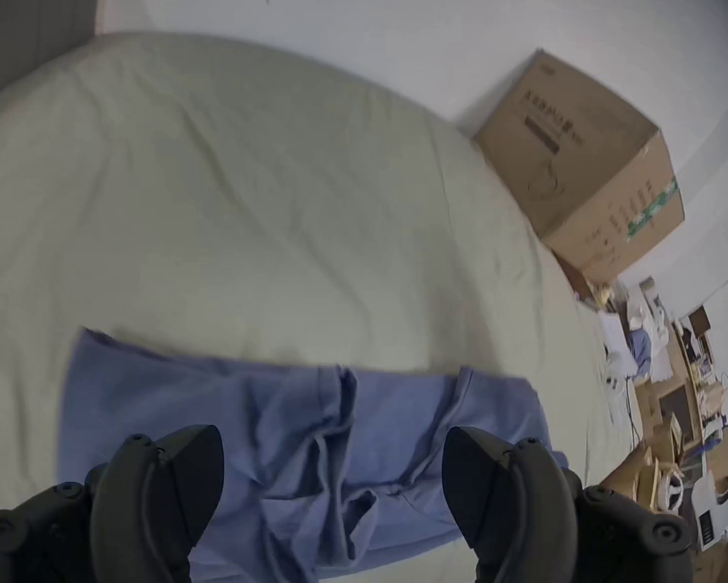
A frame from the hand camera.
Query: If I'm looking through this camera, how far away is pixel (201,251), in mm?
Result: Roughly 219 mm
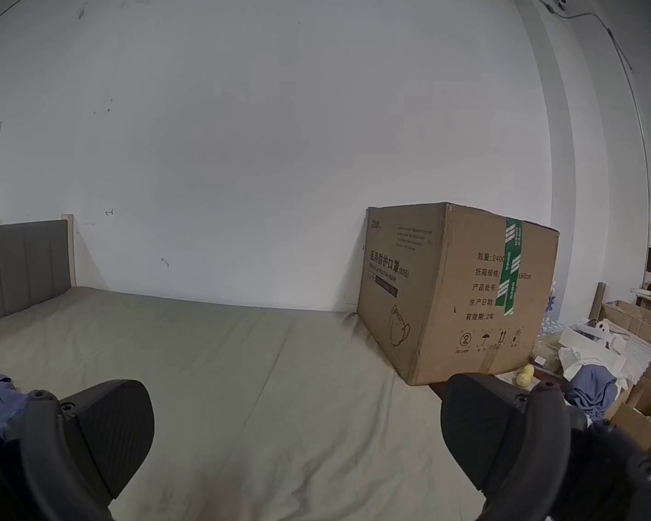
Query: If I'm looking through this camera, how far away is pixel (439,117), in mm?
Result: Roughly 1166 mm
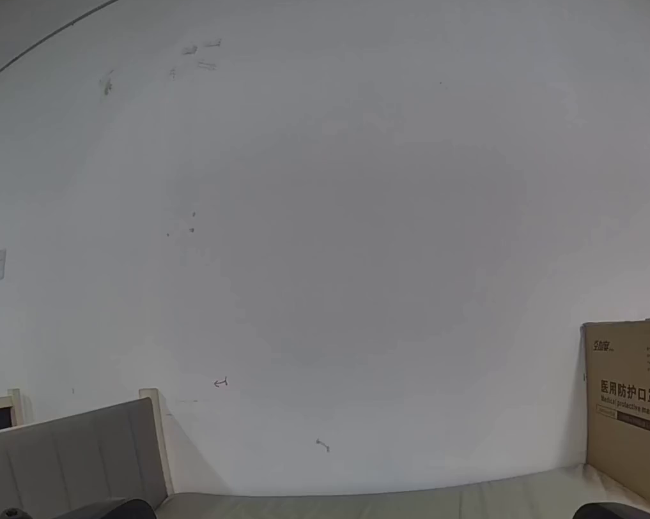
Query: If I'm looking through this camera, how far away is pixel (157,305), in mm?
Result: Roughly 1247 mm
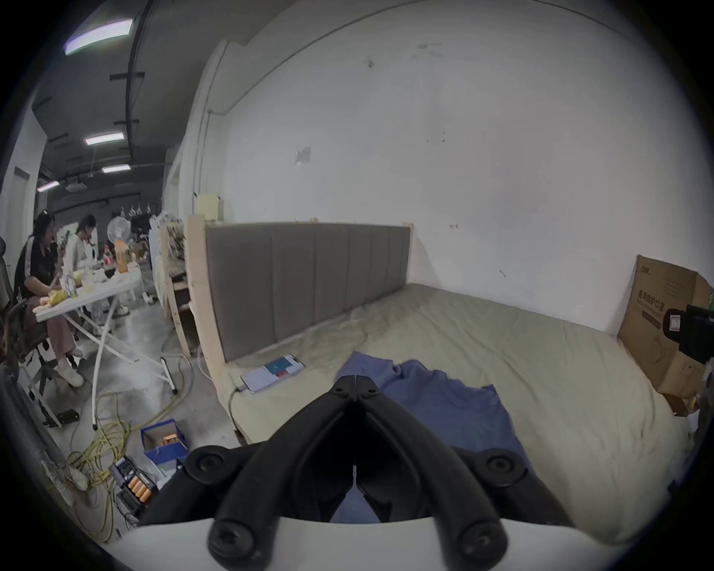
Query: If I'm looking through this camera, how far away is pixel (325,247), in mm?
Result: Roughly 681 mm
